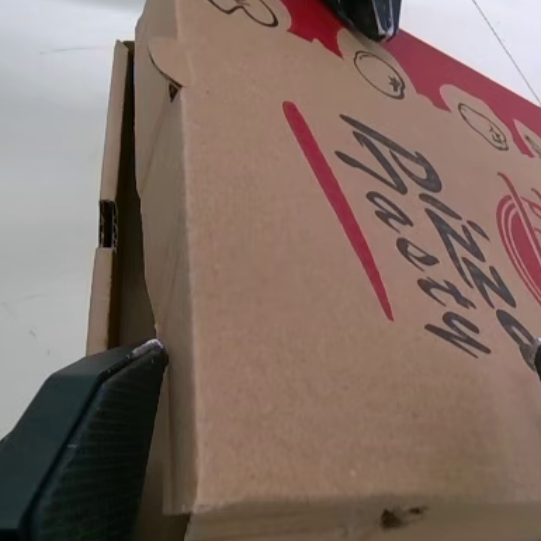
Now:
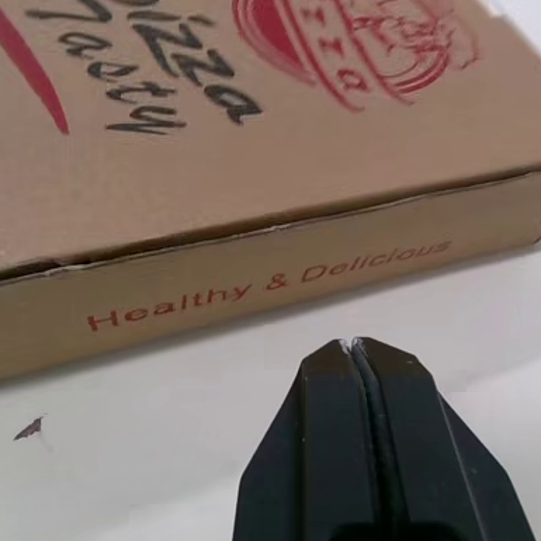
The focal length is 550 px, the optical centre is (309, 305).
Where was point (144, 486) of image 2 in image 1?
out of view
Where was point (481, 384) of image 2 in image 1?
out of view
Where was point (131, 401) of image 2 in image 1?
out of view
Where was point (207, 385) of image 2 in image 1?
out of view
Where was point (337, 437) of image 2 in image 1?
on the gripper
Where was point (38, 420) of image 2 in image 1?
out of view
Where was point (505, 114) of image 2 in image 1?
out of view
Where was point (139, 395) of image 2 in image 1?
out of view
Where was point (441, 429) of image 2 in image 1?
on the gripper
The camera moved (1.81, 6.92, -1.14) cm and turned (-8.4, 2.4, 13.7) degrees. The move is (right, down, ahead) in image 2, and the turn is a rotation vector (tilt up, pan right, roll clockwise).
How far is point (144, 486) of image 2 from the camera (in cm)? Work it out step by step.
Same point in image 1: out of view, so can't triangulate
Estimated depth ≈ 13.0 cm
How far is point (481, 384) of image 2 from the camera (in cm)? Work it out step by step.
Same point in image 1: out of view, so can't triangulate
Estimated depth ≈ 16.0 cm
